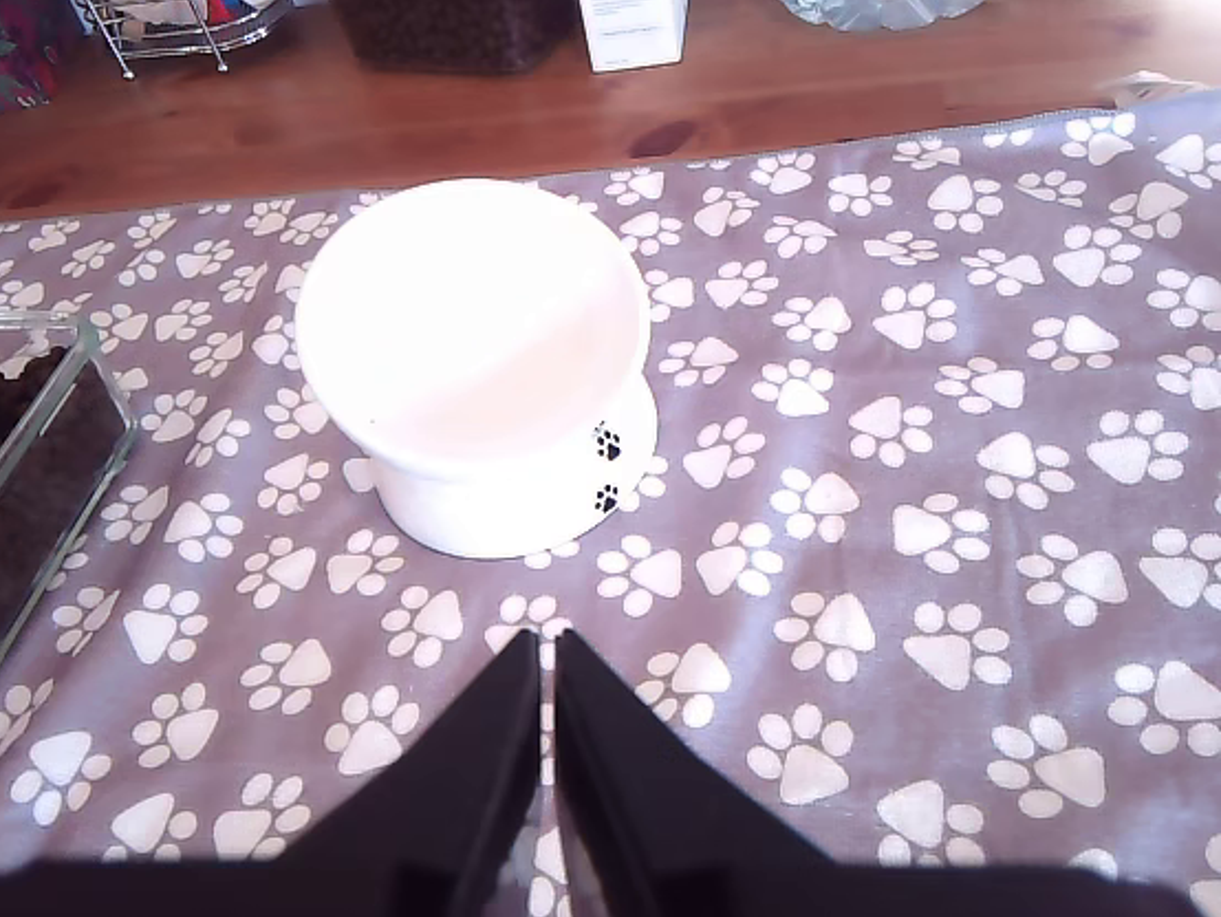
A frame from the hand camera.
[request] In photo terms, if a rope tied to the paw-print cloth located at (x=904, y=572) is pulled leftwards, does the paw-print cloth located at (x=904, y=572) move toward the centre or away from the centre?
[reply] toward the centre
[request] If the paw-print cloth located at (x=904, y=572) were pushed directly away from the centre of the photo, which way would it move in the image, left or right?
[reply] right
